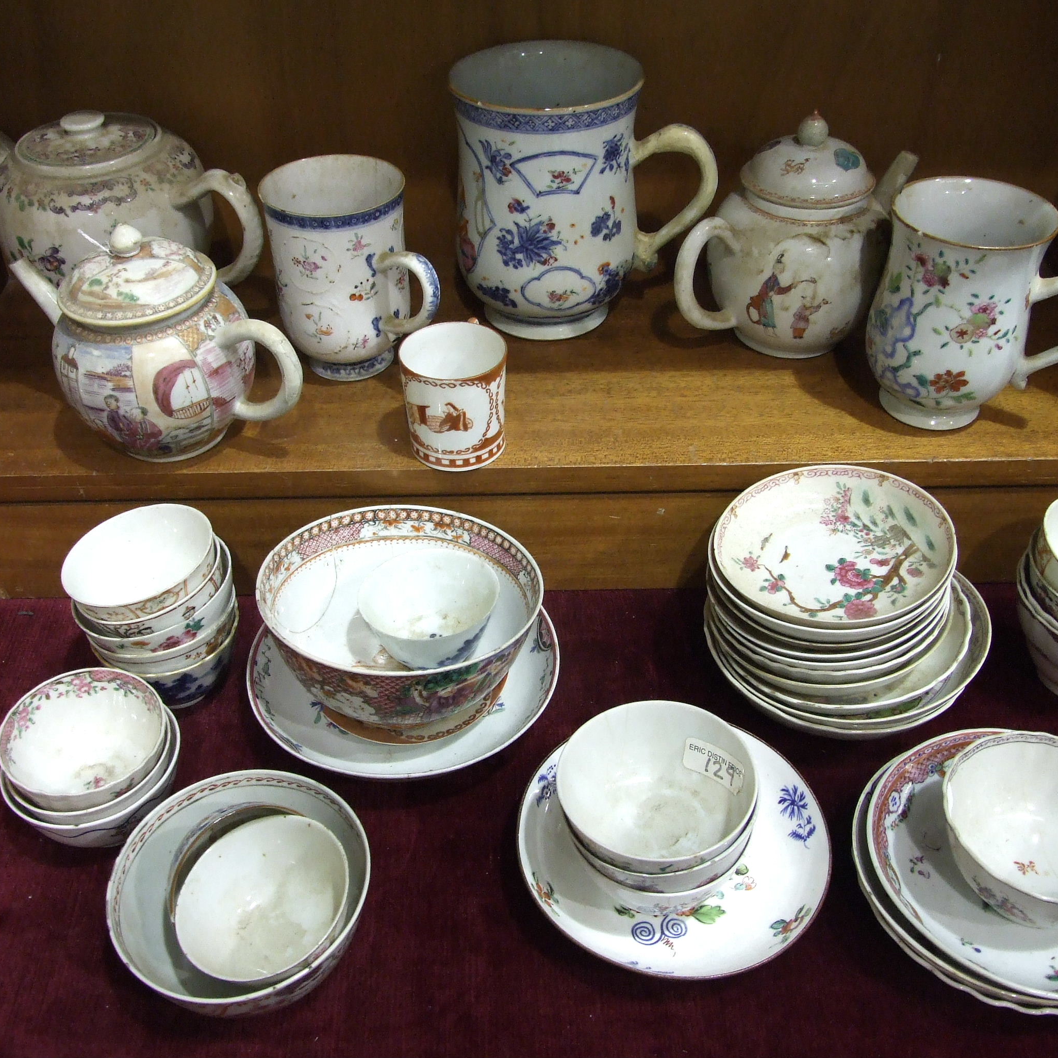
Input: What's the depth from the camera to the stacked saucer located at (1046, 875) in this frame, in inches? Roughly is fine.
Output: 30 inches
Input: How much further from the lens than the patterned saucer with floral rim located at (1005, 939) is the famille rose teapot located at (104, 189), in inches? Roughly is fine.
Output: 5 inches
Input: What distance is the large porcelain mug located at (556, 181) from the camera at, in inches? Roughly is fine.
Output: 34 inches
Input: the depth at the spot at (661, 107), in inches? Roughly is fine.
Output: 38 inches
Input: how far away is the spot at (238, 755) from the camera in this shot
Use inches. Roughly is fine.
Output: 33 inches
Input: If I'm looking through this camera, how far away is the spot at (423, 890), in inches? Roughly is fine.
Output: 31 inches
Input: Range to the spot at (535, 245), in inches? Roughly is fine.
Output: 35 inches
